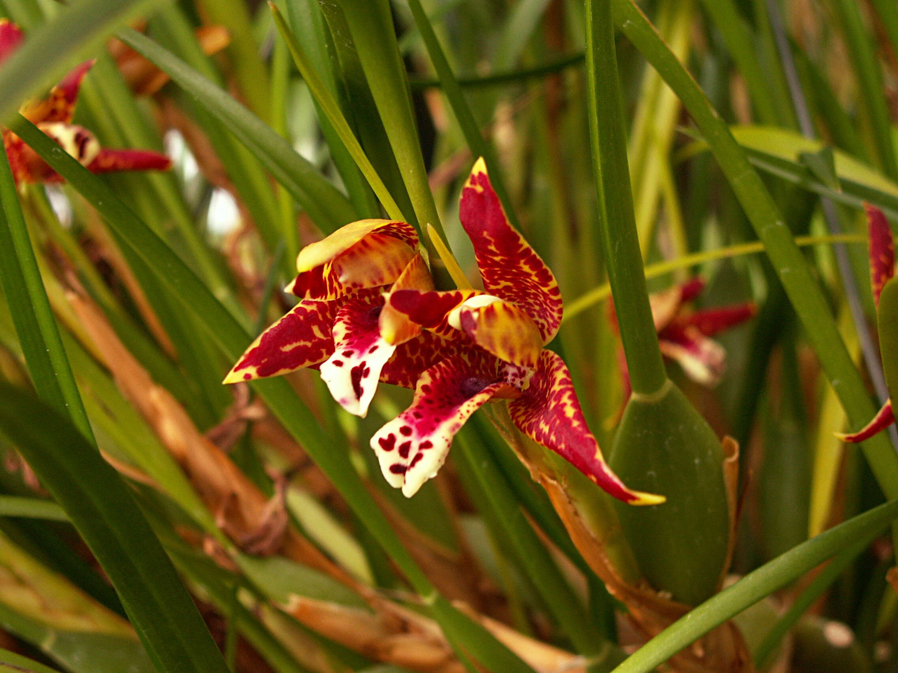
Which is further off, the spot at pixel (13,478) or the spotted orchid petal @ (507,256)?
The spot at pixel (13,478).
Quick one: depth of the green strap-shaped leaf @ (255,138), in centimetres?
13.5 centimetres.
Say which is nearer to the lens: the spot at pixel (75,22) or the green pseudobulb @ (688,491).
The spot at pixel (75,22).
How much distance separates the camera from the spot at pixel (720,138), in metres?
0.142 metres.
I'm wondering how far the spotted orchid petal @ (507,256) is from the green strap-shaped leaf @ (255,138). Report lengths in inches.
1.7 inches.
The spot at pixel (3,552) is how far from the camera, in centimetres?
17.9 centimetres.
